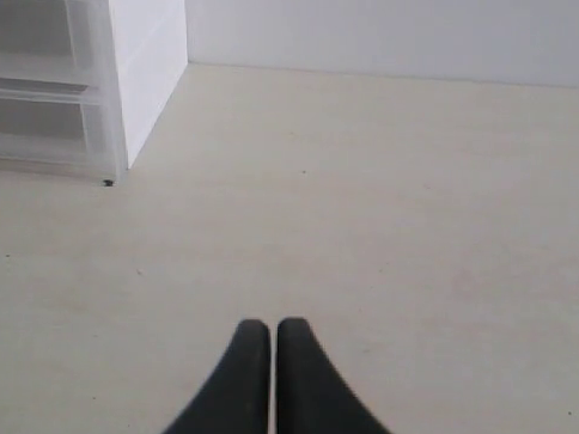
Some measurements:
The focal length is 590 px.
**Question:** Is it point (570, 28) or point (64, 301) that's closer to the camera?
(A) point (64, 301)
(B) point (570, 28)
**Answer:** (A) point (64, 301)

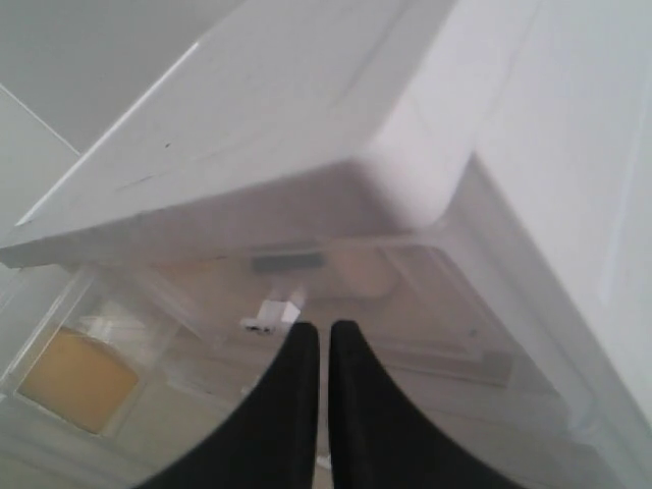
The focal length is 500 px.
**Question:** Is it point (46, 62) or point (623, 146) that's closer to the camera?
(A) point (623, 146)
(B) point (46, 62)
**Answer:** (A) point (623, 146)

